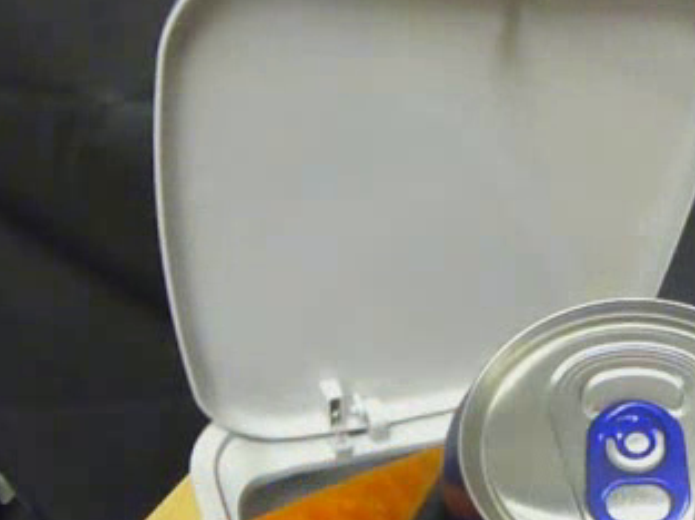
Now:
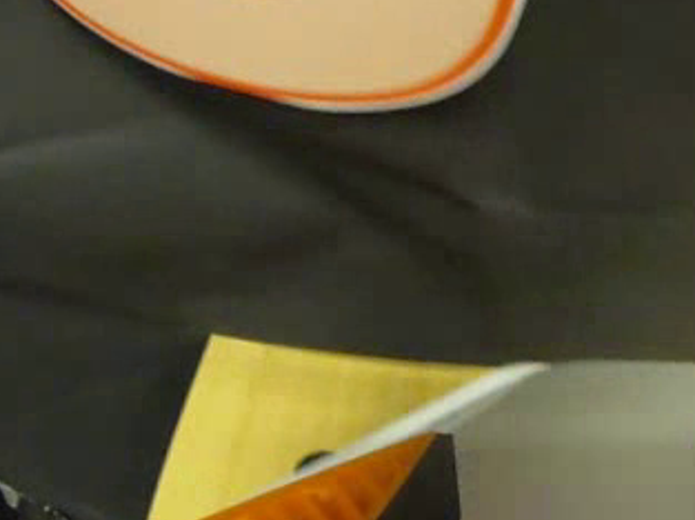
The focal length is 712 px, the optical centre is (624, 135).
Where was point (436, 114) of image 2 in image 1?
hidden
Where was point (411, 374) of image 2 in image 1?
hidden
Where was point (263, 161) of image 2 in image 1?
hidden
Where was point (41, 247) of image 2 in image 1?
[138, 213]
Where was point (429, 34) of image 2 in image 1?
hidden
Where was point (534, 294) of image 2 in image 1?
hidden
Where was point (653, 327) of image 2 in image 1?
out of view
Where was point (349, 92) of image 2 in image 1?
hidden
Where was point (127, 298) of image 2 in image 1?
hidden
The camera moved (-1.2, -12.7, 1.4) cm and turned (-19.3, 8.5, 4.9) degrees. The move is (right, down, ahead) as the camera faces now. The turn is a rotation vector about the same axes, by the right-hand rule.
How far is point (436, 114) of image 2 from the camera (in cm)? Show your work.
In image 1: hidden, so can't triangulate
Depth ≈ 32.1 cm
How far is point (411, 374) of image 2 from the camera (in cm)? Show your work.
In image 1: hidden, so can't triangulate
Depth ≈ 60.8 cm
